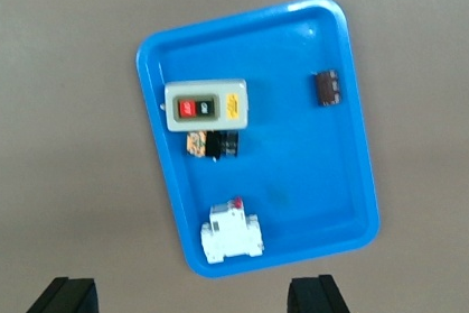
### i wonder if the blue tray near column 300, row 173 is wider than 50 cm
nope

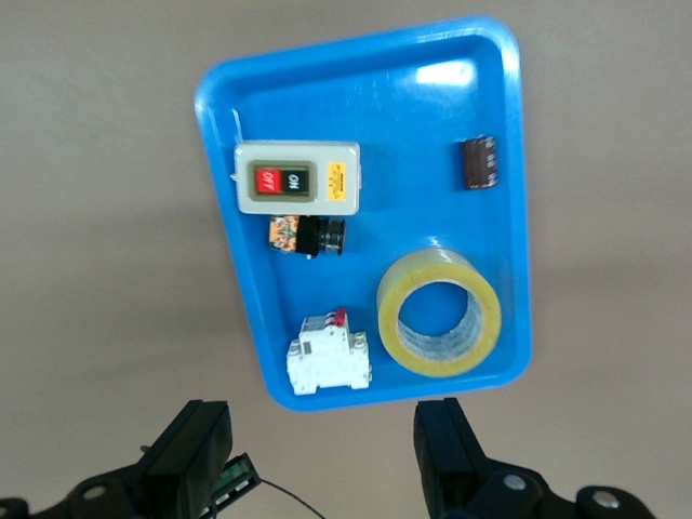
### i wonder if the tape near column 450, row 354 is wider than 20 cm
nope

